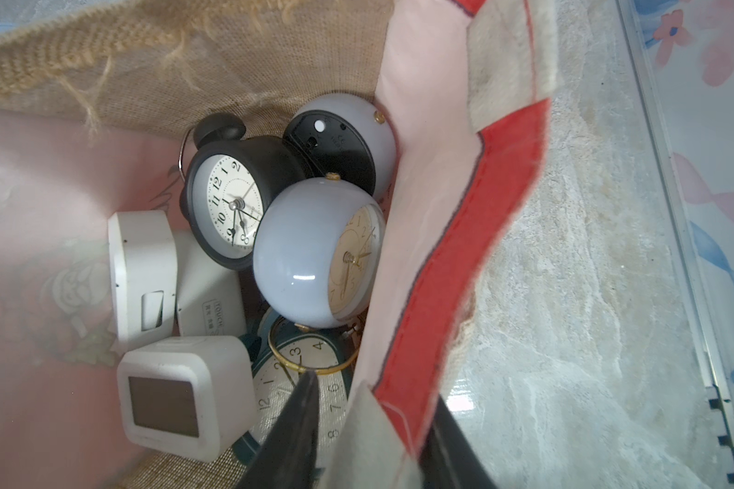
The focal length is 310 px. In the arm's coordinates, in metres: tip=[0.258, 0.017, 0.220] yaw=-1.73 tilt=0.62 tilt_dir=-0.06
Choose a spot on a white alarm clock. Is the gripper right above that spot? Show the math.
White alarm clock: at (320, 233)
Going straight down, the gripper lands at: (377, 388)
Offset right in the picture ≈ -0.036 m
Offset up in the picture ≈ 0.050 m
Picture right, in the arm's axes = (cos(yaw), sin(yaw)) = (cos(-1.73), sin(-1.73)) = (-0.159, -0.987)
Picture up, in the arm's axes = (-sin(yaw), cos(yaw)) = (0.987, -0.159)
Move = offset right × picture right + offset up × picture up = -0.036 × (-0.159, -0.987) + 0.050 × (0.987, -0.159) = (0.055, 0.028) m
Goal = tip + move = (0.258, 0.017) + (0.055, 0.028) = (0.313, 0.045) m
Distance to move = √(0.055² + 0.028²) = 0.062 m
Lined up (within 0.02 m)? 0.062 ≥ 0.02, so no
